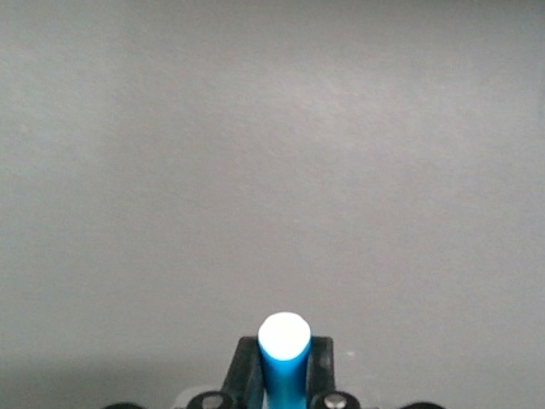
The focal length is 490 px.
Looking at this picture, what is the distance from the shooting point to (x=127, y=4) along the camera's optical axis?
0.391m

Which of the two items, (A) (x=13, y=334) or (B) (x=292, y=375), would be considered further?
(A) (x=13, y=334)

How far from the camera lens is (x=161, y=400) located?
15.17 inches

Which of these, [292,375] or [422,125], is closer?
[292,375]

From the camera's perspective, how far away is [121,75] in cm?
38.9

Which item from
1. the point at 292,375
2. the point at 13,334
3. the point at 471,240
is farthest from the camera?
the point at 471,240

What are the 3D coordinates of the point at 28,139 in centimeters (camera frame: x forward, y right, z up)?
(38.3, -18.4, 5.0)

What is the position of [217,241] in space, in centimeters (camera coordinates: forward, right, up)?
(39.1, -4.2, -2.9)

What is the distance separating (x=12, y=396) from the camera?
378 mm

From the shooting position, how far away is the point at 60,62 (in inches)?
15.21

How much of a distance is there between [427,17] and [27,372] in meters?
0.427

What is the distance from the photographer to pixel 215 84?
1.294ft

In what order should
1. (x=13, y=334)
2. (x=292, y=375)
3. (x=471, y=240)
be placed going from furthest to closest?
1. (x=471, y=240)
2. (x=13, y=334)
3. (x=292, y=375)

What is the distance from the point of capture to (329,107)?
0.401 metres

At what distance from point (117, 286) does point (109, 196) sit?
6.9 centimetres

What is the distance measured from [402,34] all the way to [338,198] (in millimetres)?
150

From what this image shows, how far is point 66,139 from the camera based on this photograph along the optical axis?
1.264ft

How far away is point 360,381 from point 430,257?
117 mm

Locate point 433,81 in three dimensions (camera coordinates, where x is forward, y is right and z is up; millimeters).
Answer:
(408, 137, 104)

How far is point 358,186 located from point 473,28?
0.172m

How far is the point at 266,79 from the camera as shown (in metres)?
0.398

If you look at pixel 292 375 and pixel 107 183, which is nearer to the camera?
pixel 292 375

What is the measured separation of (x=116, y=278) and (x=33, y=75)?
0.549 feet
